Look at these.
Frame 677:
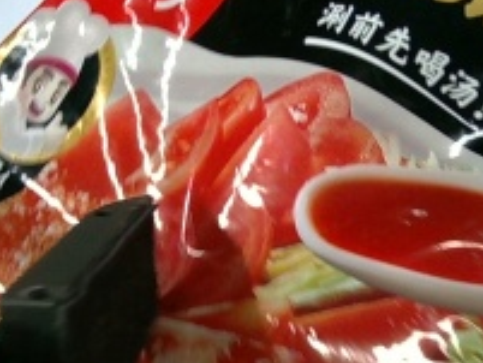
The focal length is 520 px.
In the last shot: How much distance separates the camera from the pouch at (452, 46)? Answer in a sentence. The depth is 8.4 centimetres.
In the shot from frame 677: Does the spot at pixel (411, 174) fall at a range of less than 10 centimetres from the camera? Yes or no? yes
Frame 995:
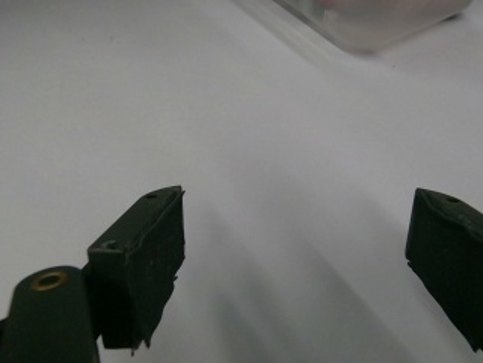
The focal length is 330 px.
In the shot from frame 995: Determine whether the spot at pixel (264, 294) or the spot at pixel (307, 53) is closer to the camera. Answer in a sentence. The spot at pixel (264, 294) is nearer the lens.
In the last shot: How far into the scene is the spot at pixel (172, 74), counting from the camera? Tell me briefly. Roughly 19.5 centimetres from the viewpoint.
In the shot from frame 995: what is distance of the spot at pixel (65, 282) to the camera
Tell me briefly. 6.4 centimetres, roughly.
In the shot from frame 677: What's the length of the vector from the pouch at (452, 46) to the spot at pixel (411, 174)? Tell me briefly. About 2.3 centimetres apart.
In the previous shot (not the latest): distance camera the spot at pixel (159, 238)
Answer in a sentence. The camera is 9.7 centimetres from the spot at pixel (159, 238).
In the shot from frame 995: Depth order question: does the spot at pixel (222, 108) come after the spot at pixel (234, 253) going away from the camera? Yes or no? yes
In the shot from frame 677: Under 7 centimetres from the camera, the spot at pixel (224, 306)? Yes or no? no
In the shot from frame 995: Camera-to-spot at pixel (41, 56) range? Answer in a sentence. The camera is 20.4 centimetres from the spot at pixel (41, 56).
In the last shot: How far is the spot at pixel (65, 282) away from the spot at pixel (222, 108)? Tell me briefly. Around 13.1 centimetres.
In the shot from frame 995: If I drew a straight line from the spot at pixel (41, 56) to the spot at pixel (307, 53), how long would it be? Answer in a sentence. My estimate is 16.2 centimetres.
